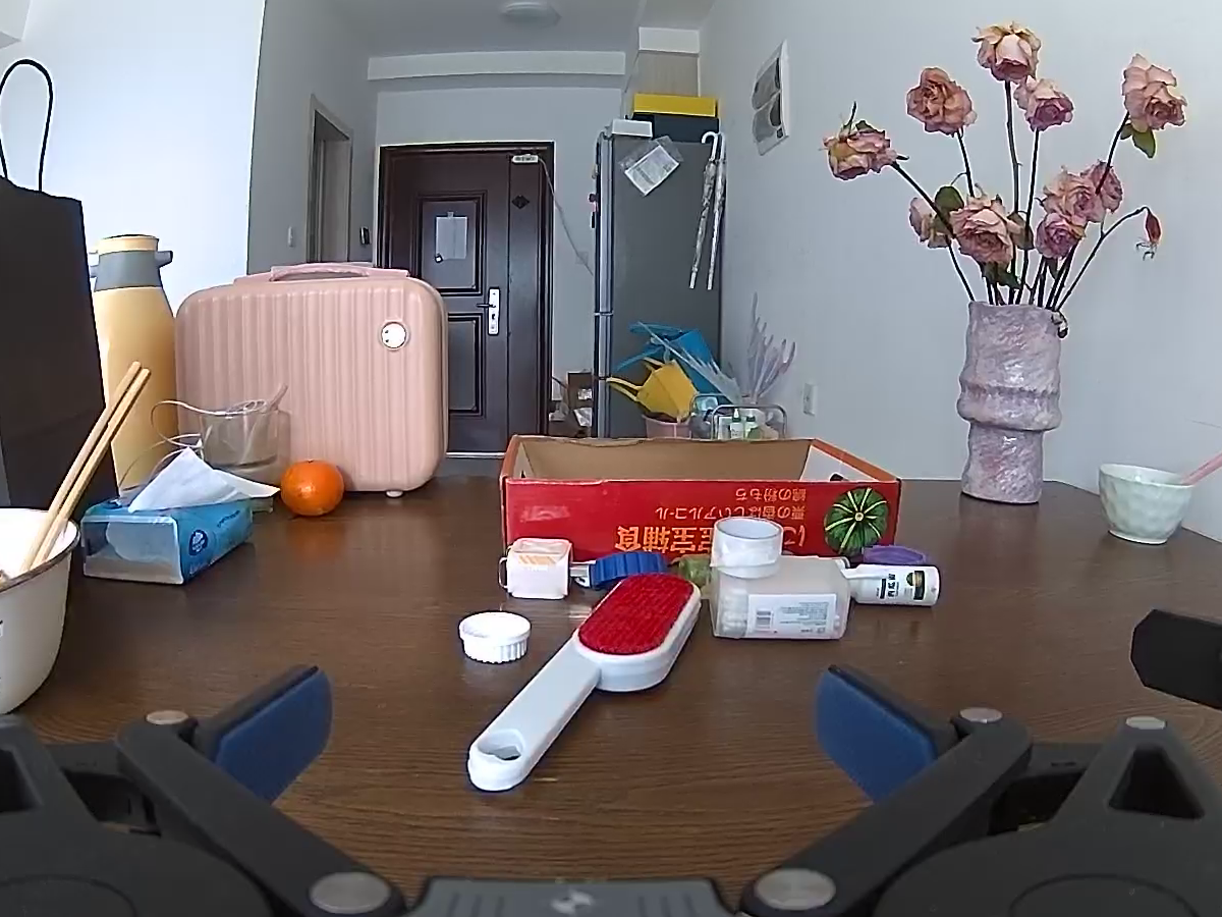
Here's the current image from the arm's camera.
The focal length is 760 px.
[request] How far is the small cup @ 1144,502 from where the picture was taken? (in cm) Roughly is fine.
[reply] Looks like 63 centimetres.
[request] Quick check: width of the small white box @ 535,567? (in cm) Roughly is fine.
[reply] Just about 4 centimetres.
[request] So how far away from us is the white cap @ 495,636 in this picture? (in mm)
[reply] Looks like 430 millimetres.
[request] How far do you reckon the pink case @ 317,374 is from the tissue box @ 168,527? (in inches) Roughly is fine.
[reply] About 12 inches apart.
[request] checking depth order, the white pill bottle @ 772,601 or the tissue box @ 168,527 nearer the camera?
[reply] The white pill bottle, it seems.
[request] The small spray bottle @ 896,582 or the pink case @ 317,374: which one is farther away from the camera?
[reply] That would be the pink case.
